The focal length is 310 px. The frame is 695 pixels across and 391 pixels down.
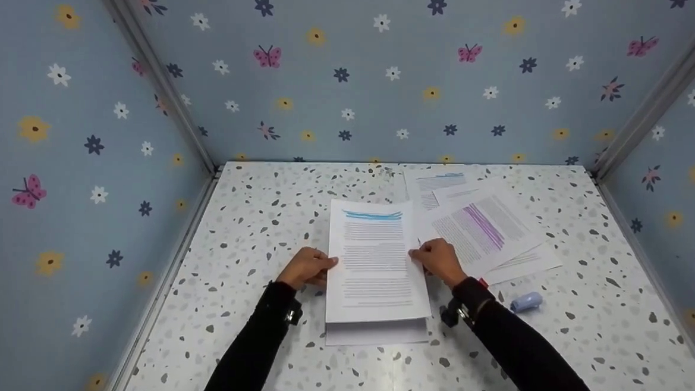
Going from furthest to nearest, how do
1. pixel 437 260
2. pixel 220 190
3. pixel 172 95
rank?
pixel 220 190
pixel 172 95
pixel 437 260

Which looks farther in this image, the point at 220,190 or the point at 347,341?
the point at 220,190

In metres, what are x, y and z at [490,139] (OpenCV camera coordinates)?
(0.408, -0.159, 0.865)

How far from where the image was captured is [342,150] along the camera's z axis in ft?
3.08

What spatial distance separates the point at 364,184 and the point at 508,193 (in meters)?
0.41

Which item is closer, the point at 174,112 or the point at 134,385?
the point at 134,385

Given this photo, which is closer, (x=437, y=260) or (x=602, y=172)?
(x=437, y=260)

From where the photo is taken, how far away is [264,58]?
0.75 m

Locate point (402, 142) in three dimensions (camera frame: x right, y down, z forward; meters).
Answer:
(0.160, -0.154, 0.898)

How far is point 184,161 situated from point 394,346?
0.74 meters

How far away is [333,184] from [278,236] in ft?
0.72

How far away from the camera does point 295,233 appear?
823 mm

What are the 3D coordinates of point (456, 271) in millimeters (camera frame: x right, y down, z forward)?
(209, 147, 590)

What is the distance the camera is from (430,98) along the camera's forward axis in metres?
0.79

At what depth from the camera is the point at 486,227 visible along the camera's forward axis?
0.79 meters

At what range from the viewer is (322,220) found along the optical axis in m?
0.84

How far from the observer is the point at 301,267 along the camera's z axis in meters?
0.61

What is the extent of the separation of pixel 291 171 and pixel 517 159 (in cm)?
68.6

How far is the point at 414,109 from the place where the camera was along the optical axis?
2.672ft

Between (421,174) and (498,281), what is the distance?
36.3 cm

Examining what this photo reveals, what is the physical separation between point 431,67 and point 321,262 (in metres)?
0.51

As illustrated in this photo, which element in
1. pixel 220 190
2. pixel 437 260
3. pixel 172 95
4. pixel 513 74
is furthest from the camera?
pixel 220 190

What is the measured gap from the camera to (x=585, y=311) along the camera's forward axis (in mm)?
643
